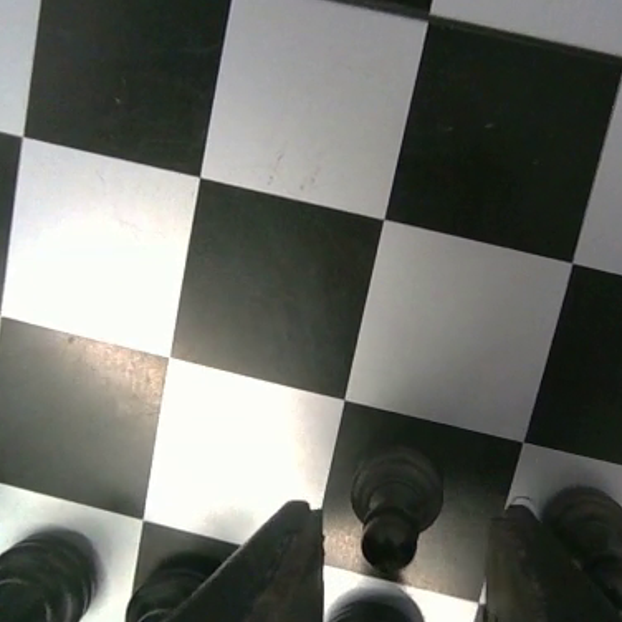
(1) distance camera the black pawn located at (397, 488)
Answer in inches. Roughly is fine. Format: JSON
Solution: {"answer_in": 4}
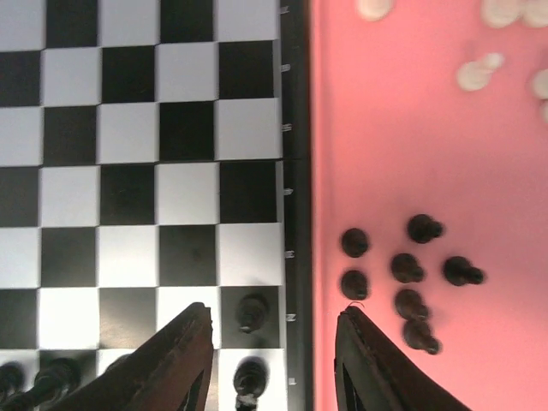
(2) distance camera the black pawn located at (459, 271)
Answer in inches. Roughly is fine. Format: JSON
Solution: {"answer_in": 7}
